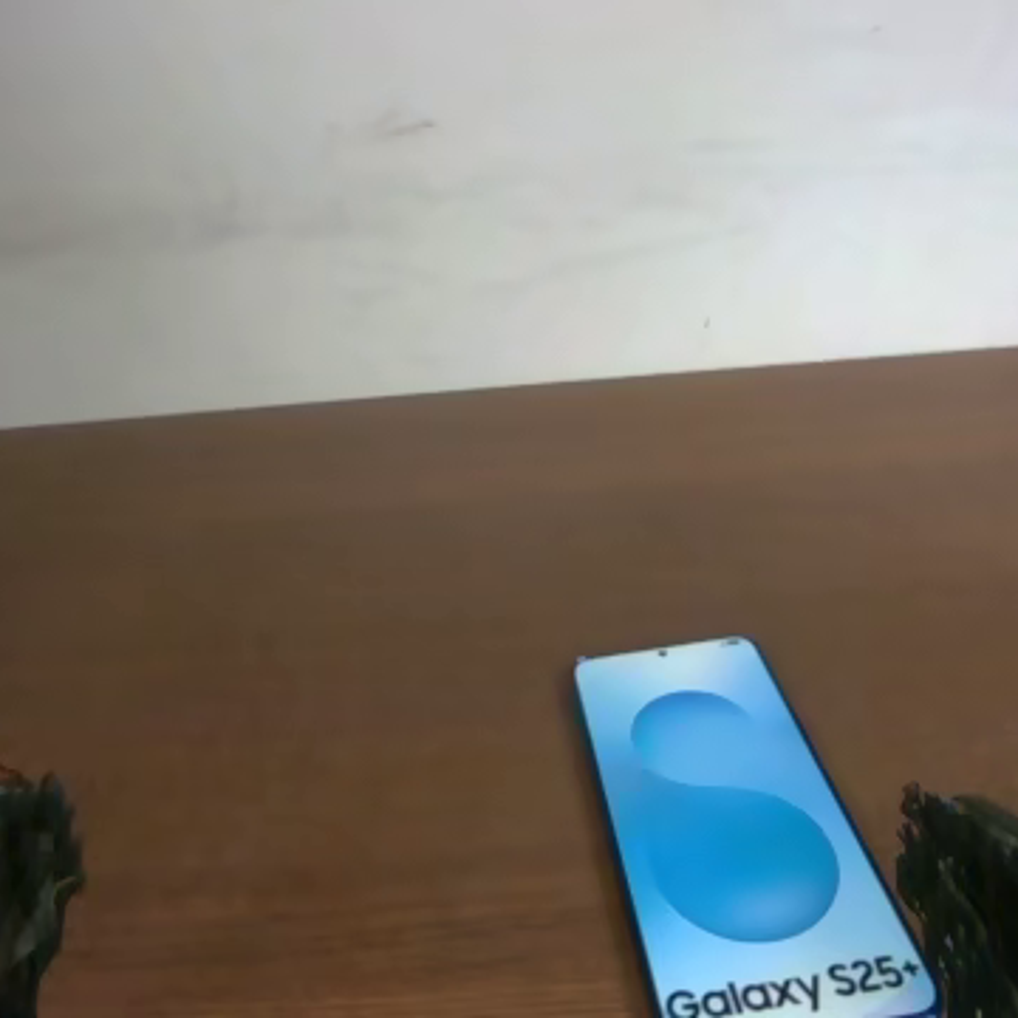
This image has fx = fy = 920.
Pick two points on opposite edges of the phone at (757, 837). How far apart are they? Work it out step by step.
Actual span ≈ 7.4 cm
Endpoints: (621, 873), (845, 814)
Span in pixels = √((845 − 621)² + (873 − 814)²) = 232 px
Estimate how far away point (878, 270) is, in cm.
58.8
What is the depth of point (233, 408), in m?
0.628
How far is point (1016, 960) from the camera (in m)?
0.081
